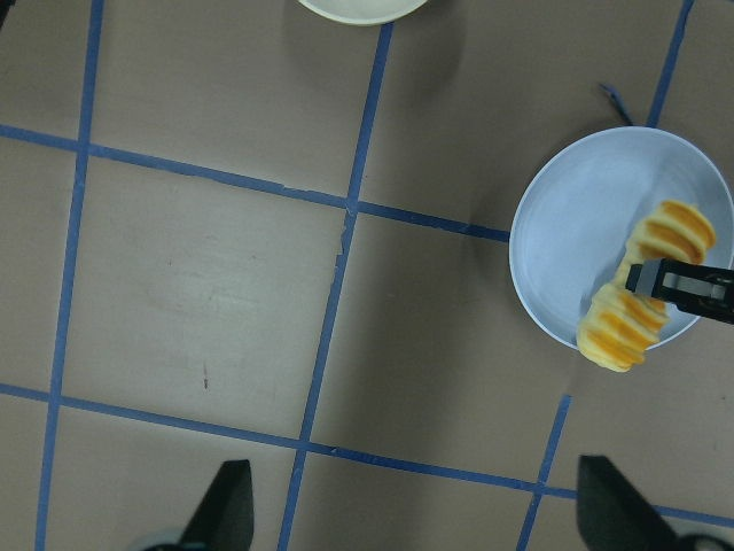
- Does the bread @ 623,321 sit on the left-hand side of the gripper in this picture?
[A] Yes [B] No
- [B]
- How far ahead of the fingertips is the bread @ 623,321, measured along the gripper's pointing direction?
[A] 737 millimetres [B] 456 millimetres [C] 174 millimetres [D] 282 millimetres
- [D]
